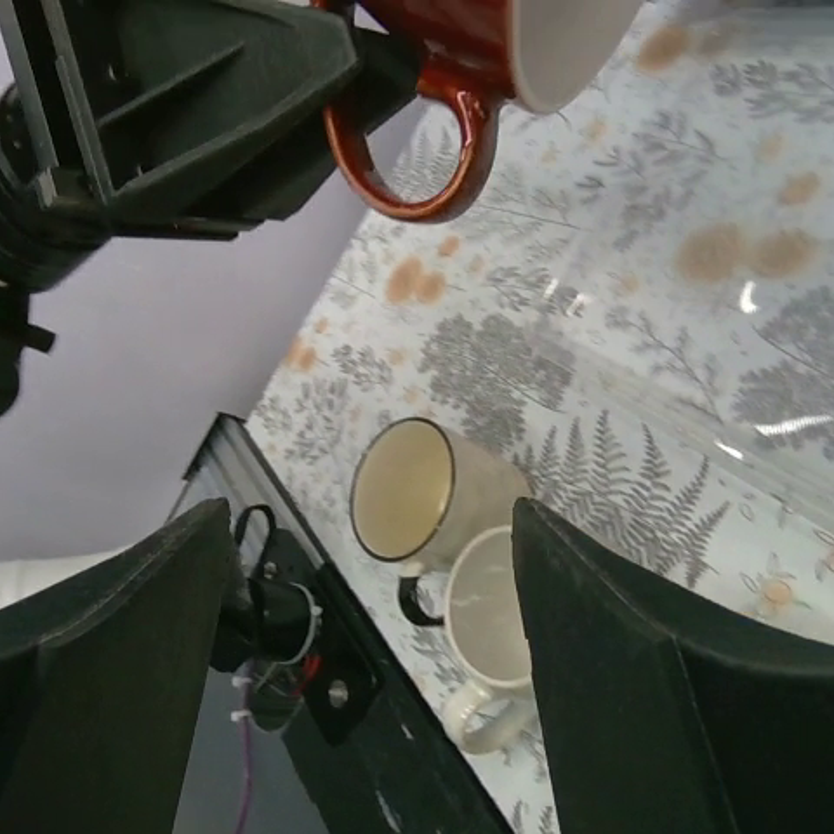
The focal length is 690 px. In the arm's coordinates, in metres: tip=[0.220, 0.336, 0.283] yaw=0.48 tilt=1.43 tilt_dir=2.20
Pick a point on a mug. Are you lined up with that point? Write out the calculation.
Mug: pixel (492, 52)
Going straight down, the gripper lands at: (800, 654)
Gap right in the picture ≈ 0.053 m, after correcting for the viewing angle (in raw pixels, the point is left of the landing spot)
Gap up in the picture ≈ 0.087 m
Picture right, in the arm's axes = (cos(yaw), sin(yaw)) = (cos(0.48), sin(0.48)) = (0.887, 0.462)
Picture up, in the arm's axes = (-sin(yaw), cos(yaw)) = (-0.462, 0.887)
Move = gap right * picture right + gap up * picture up = 0.053 * (0.887, 0.462) + 0.087 * (-0.462, 0.887) = (0.007, 0.102) m
New position = tip + move = (0.220, 0.336) + (0.007, 0.102) = (0.227, 0.438) m
Length of the move = sqrt(0.007^2 + 0.102^2) = 0.102 m
Lined up (within 0.02 m)? 0.102 >= 0.02, so no
